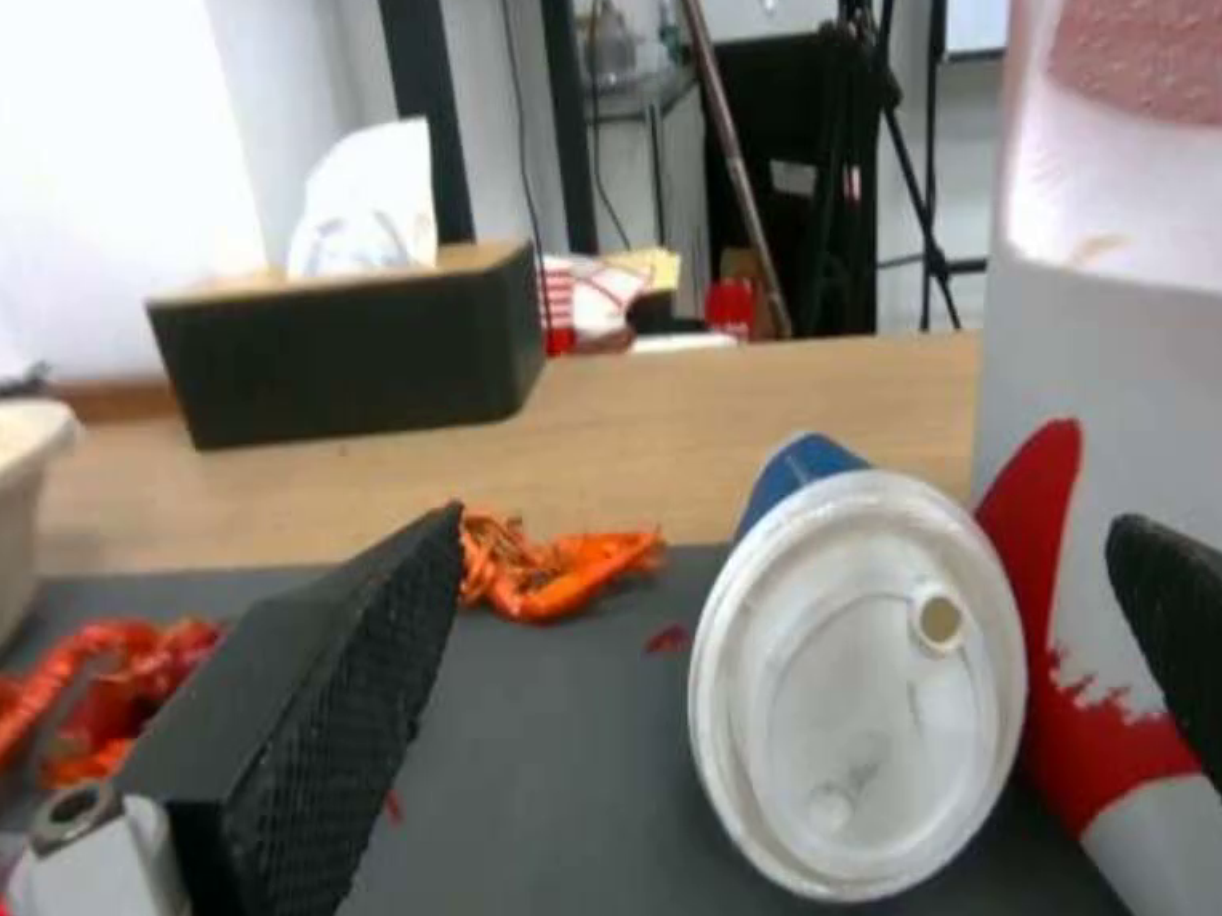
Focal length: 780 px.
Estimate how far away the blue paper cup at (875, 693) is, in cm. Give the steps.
Physical size ≈ 8.9 cm
Edges: (701, 619), (1016, 753)
Size in pixels = √((1016 − 701)² + (753 − 619)²) = 342 px
Distance from the camera = focal length × physical size / size in pixels = 780 × 8.9 / 342 = 20.3 cm
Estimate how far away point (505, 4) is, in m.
0.926
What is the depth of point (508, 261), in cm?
53.1
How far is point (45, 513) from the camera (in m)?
0.487
